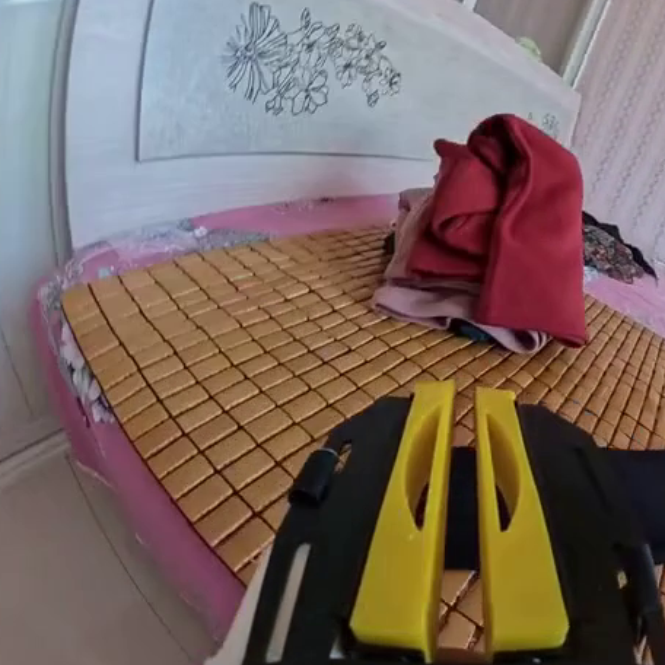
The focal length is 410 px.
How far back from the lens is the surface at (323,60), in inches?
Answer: Depth: 29 inches.
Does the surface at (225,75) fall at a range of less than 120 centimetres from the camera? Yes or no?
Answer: yes
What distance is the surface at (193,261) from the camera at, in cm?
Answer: Somewhere near 61 centimetres.
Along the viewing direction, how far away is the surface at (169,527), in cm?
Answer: Roughly 29 centimetres from the viewpoint.
